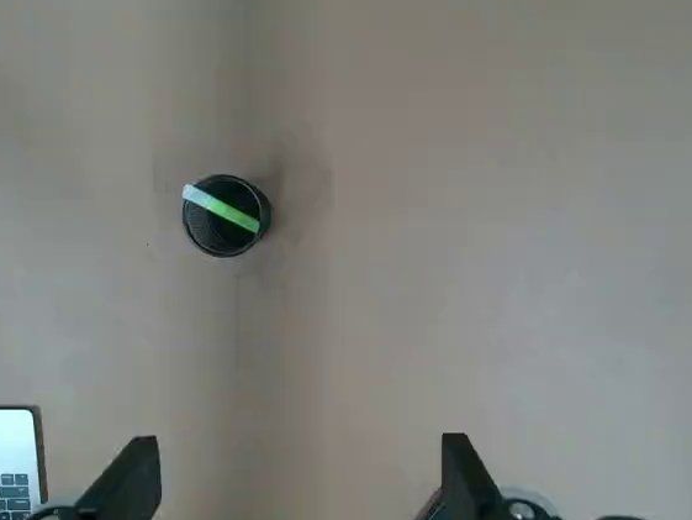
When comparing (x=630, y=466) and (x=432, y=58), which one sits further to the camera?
(x=630, y=466)

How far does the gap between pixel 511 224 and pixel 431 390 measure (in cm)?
24.0

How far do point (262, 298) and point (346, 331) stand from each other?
118 mm

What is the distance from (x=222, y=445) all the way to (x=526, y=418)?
410mm

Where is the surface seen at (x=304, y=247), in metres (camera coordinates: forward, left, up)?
(0.613, 0.054, 0.016)

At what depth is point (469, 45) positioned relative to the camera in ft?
1.926

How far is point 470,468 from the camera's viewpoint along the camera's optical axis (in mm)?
117

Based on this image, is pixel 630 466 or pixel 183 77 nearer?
pixel 183 77

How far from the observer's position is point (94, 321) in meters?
0.619

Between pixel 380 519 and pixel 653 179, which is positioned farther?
pixel 380 519

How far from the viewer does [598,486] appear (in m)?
0.649

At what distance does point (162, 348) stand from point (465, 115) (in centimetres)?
49.2

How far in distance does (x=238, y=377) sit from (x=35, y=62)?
0.475 metres

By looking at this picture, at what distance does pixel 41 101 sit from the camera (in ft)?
1.937

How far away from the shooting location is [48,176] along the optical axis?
1.968 ft

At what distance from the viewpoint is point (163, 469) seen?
640mm

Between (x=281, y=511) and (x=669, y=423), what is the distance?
53.4 centimetres

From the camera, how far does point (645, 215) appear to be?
1.996 feet

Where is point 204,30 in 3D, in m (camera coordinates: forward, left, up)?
(0.584, 0.175, 0.283)

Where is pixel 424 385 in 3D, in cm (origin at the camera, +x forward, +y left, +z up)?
(63.3, -10.4, -16.7)

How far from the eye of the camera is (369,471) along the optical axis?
644 millimetres
